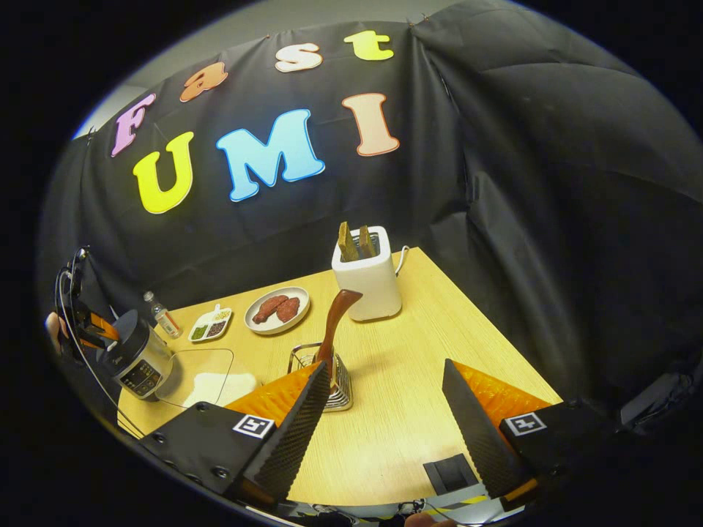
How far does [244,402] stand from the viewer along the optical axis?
8.6 centimetres

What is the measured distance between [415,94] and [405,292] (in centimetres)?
90.6

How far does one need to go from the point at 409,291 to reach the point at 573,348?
653mm

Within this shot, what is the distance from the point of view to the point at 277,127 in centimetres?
68.1

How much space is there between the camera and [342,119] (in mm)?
722

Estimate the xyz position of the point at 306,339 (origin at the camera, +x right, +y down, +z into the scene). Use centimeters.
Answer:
(-10.7, 19.4, 50.5)

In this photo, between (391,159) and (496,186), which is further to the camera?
(391,159)

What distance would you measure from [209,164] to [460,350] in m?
0.979

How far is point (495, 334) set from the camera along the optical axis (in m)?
0.362

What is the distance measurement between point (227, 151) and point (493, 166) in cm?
96.2

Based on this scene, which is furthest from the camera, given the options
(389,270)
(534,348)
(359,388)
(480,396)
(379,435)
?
(534,348)

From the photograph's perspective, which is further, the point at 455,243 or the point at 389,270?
the point at 455,243

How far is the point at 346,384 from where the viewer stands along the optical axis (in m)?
0.332

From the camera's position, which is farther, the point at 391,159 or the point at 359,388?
the point at 391,159

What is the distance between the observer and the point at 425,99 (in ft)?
2.311

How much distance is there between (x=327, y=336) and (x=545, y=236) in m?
0.721

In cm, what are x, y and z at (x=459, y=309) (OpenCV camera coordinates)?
(23.2, 11.5, 46.1)

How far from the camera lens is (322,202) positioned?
0.818 metres

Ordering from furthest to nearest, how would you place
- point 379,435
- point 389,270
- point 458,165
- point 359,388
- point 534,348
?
point 458,165 → point 534,348 → point 389,270 → point 359,388 → point 379,435

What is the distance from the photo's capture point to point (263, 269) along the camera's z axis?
0.853m

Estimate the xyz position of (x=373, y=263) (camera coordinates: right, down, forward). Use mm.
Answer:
(42, -1, 445)

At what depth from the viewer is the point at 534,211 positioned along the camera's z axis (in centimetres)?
56.5

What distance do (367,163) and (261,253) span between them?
54.4cm
